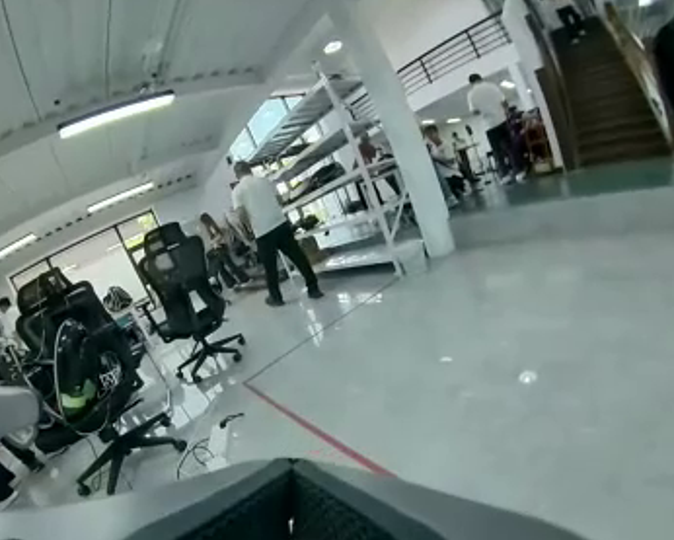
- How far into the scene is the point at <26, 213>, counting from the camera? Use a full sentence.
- Measured from the camera, the point at <26, 213> is 2.92 meters away.
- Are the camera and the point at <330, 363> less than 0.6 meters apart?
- nope
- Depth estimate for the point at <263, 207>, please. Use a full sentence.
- The distance from the camera to the point at <263, 207> is 2.95 meters.
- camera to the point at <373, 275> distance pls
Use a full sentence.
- The distance from the camera to the point at <373, 275> comes out to 3.03 meters.
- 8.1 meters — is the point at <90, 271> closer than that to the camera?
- yep
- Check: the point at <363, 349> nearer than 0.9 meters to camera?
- nope
